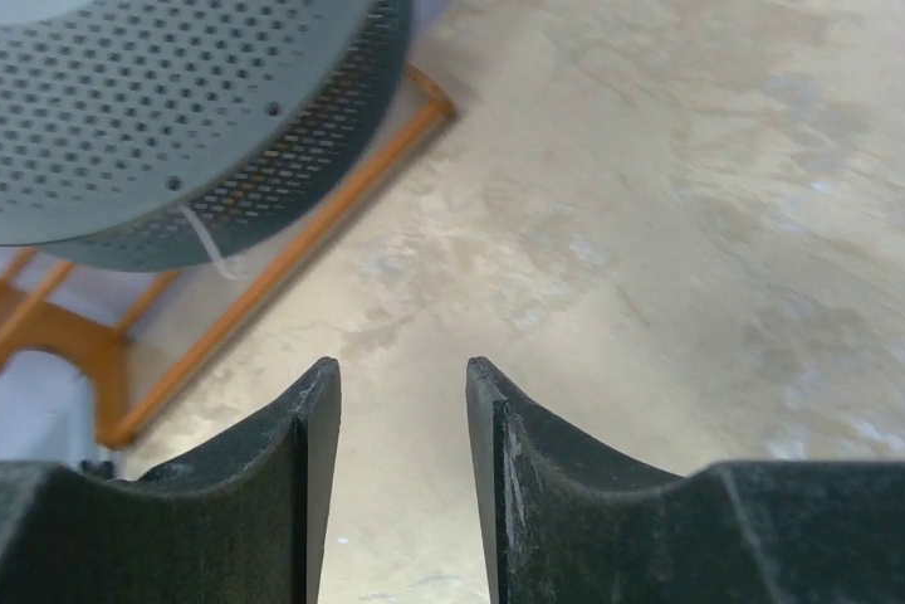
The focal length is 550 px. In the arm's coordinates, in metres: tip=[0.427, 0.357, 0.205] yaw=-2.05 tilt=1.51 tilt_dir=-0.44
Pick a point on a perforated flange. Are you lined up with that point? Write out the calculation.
Perforated flange: at (55, 125)
Going straight down, the gripper lands at: (621, 510)
Gap right in the image ~ -0.041 m
Gap up in the image ~ 0.041 m
Image right, in the arm's axes = (cos(yaw), sin(yaw)) = (cos(-2.05), sin(-2.05)) = (-0.461, -0.887)
Image up, in the arm's axes = (-sin(yaw), cos(yaw)) = (0.887, -0.461)
Move = gap right * image right + gap up * image up = -0.041 * (-0.461, -0.887) + 0.041 * (0.887, -0.461) = (0.055, 0.017) m
Goal = tip + move = (0.427, 0.357) + (0.055, 0.017) = (0.482, 0.374) m
Length of the move = sqrt(0.055**2 + 0.017**2) = 0.058 m
Lined up (within 0.02 m)? 0.058 >= 0.02, so no
